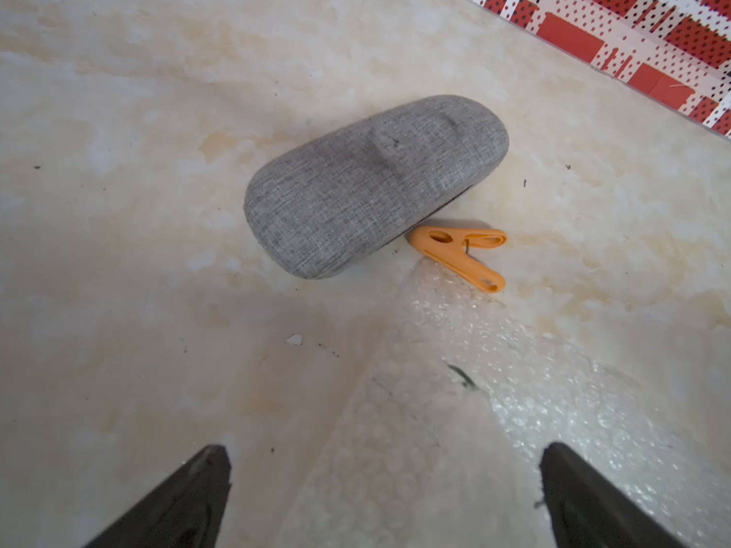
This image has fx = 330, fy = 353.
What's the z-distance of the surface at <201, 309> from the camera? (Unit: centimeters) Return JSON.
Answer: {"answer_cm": 15.5}
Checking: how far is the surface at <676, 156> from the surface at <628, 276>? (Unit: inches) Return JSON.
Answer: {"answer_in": 6.0}
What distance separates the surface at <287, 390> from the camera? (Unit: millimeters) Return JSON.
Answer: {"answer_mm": 150}
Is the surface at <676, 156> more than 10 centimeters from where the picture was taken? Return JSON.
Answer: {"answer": true}
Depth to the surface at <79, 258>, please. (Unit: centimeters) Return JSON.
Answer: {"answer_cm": 15.2}
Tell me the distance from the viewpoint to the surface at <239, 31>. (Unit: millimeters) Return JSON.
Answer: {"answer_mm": 221}
